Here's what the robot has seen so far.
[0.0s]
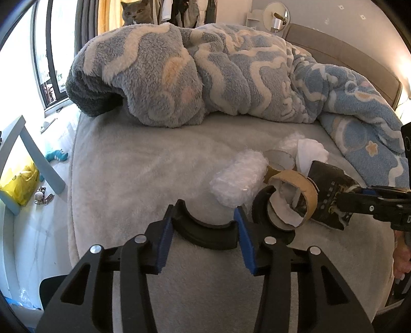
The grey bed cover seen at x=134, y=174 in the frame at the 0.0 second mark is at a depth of fifteen centimetres.
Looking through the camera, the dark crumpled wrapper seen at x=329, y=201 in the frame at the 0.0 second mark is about twelve centimetres away.
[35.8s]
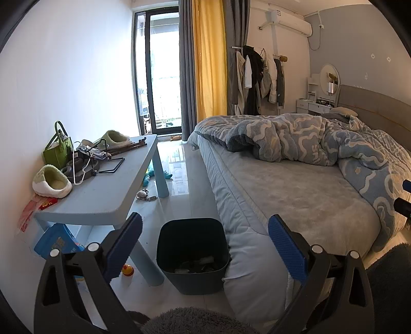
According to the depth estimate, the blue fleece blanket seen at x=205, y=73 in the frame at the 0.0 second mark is nineteen centimetres from the camera.
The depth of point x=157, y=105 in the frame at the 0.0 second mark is seventeen centimetres.
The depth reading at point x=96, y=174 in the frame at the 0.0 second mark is fifteen centimetres.
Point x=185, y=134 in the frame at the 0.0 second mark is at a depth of twenty-one centimetres.
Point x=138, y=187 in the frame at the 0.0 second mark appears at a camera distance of fourteen centimetres.
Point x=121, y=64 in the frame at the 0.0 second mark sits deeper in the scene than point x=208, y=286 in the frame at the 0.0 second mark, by three centimetres.
